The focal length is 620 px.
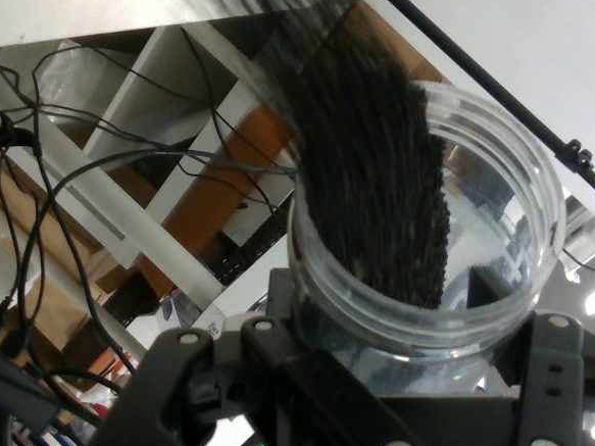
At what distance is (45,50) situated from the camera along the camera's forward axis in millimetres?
1314

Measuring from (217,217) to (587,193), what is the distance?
70.7 cm

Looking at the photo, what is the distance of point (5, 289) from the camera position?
169.6 cm

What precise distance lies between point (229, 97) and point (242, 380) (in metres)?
1.090

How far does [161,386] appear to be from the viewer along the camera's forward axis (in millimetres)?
120

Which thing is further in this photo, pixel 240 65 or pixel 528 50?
pixel 240 65

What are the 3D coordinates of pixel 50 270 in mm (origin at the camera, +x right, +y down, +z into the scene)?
(-617, 120, 1546)

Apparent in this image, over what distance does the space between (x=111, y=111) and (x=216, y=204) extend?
30.6cm

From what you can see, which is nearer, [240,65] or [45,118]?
[45,118]

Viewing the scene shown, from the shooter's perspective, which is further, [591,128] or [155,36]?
[155,36]

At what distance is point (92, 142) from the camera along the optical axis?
4.511ft

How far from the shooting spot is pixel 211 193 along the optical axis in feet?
4.134

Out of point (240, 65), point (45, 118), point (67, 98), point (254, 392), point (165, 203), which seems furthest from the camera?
point (67, 98)

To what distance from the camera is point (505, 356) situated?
0.509 feet

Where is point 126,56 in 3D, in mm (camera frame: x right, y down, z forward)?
(-412, -401, 1487)

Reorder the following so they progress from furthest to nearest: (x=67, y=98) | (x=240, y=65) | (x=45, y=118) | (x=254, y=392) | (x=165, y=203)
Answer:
(x=67, y=98), (x=165, y=203), (x=240, y=65), (x=45, y=118), (x=254, y=392)

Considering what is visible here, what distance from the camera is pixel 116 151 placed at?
1.473m

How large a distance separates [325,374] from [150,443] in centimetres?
3.2

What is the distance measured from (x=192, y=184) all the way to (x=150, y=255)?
1.803 feet

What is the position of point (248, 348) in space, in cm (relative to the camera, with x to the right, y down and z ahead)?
(-1.1, 2.9, 14.0)

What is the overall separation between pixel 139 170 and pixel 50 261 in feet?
1.032

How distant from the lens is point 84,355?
5.466ft

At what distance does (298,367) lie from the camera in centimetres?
11.6
